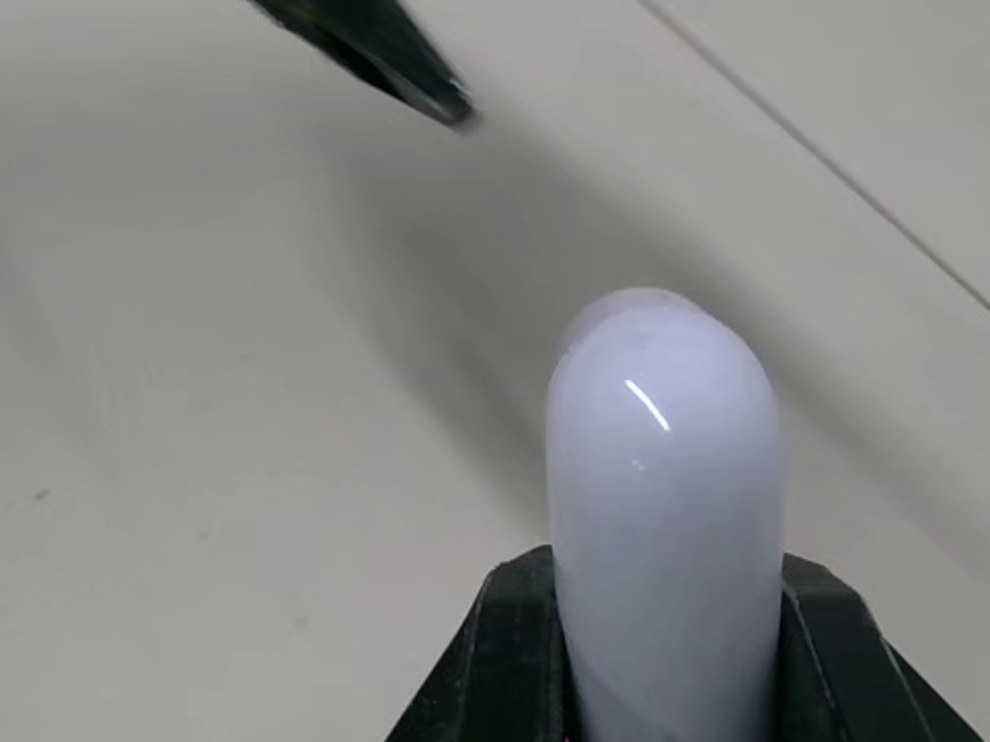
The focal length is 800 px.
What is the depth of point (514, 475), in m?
0.203
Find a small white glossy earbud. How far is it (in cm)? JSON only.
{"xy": [666, 430], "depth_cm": 6.7}
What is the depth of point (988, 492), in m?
0.212
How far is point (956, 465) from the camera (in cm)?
21.6
